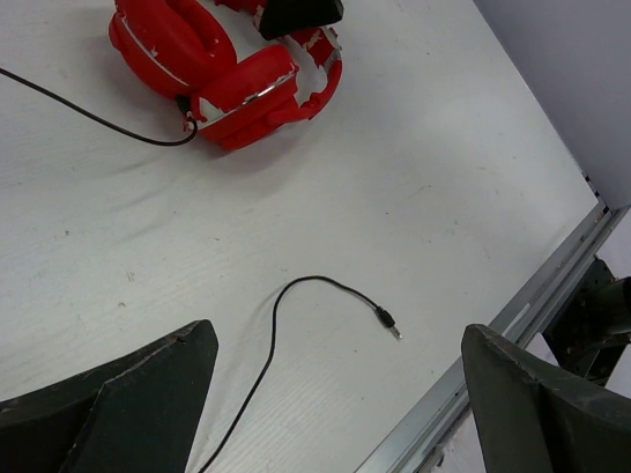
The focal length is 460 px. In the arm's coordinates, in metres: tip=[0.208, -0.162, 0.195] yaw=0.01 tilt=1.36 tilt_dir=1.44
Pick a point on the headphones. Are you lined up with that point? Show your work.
Headphones: pixel (212, 69)
Spot straight below the gripper: (191, 408)
Error right in the image ≈ -0.038 m (as if seen from straight overhead; perspective puts the point's pixel right of the landing spot)
Error up in the image ≈ 0.201 m
Image right, in the arm's axes = (cos(yaw), sin(yaw)) = (cos(0.01), sin(0.01)) = (1.000, 0.010)
Image up, in the arm's axes = (-sin(yaw), cos(yaw)) = (-0.010, 1.000)
Move = error right × image right + error up × image up = -0.038 × (1.000, 0.010) + 0.201 × (-0.010, 1.000) = (-0.040, 0.201) m
Goal = tip + move = (0.208, -0.162) + (-0.040, 0.201) = (0.168, 0.039) m
Length of the move = √((-0.040)² + 0.201²) = 0.205 m
Lined up (within 0.02 m)? 0.205 ≥ 0.02, so no
